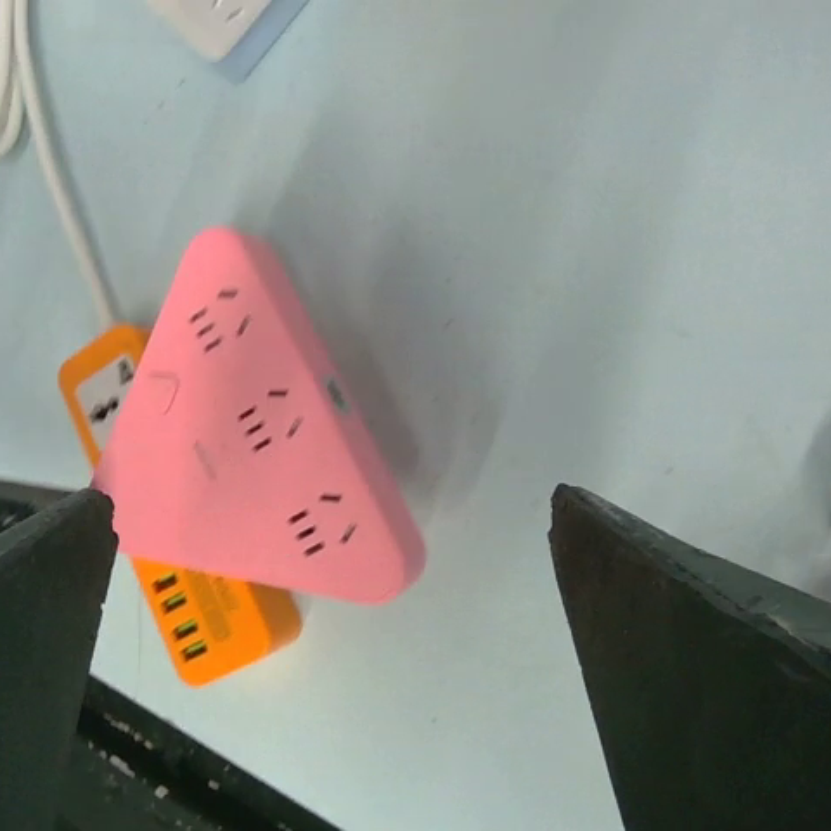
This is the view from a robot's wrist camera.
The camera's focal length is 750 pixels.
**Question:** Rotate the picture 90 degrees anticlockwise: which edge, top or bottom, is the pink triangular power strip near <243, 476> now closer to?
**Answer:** bottom

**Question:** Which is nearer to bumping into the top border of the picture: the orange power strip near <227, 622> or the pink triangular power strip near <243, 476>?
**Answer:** the pink triangular power strip

